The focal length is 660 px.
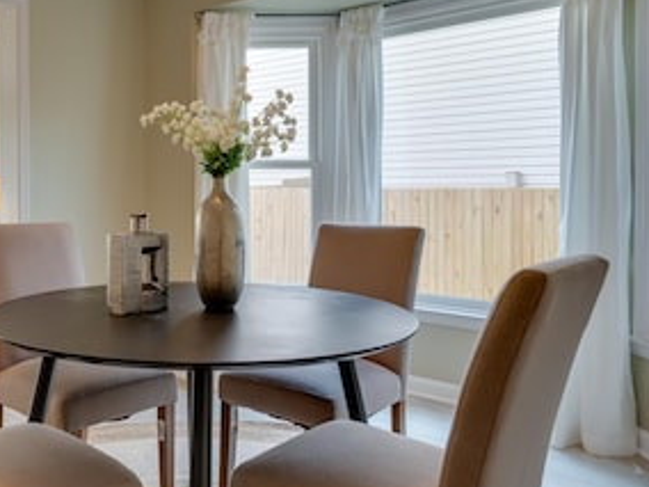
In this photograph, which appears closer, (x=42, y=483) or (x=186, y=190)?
(x=42, y=483)

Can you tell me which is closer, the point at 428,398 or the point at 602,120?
the point at 602,120

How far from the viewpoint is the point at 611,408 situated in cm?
305

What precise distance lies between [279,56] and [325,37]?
29cm

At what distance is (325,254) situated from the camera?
8.48ft

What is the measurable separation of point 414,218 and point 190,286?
70.5 inches

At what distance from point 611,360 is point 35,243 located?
2382mm

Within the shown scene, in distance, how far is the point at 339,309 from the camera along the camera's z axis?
1880 millimetres

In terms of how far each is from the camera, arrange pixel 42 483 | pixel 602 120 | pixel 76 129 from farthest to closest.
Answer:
1. pixel 76 129
2. pixel 602 120
3. pixel 42 483

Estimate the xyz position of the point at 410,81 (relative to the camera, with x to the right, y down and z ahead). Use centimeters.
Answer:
(43, -88, 368)

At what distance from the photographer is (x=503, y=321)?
1.19 meters

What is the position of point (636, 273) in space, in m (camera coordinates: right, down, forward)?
(1.27, 0.11, 3.11)

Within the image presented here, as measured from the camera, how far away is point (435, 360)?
3645mm

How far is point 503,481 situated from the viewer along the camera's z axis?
1306 mm

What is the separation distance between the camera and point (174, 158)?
12.5 ft

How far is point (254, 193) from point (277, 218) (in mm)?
202

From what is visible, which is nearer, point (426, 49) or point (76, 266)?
point (76, 266)

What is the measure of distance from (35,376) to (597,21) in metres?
2.65

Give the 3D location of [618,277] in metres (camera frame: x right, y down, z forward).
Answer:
(1.17, 0.13, 3.03)

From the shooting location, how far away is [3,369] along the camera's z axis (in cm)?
208

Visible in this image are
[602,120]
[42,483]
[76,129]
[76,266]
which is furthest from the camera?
[76,129]

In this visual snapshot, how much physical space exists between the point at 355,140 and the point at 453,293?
3.15 ft

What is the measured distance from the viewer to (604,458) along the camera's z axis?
119 inches
